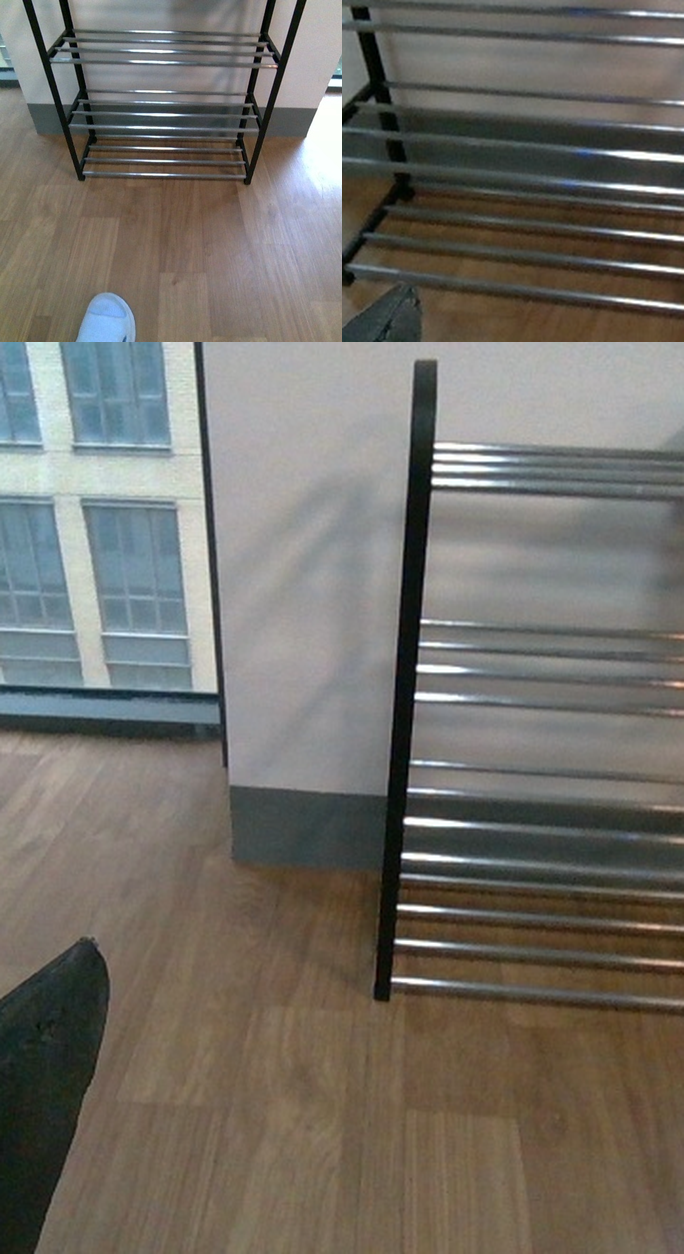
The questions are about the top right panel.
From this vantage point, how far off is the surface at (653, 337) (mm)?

776

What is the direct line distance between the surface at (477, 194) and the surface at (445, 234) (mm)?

84

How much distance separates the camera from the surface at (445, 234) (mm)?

970

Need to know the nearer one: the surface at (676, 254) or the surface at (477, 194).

surface at (676, 254)

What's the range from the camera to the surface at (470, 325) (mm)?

837

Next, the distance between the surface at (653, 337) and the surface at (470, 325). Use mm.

214

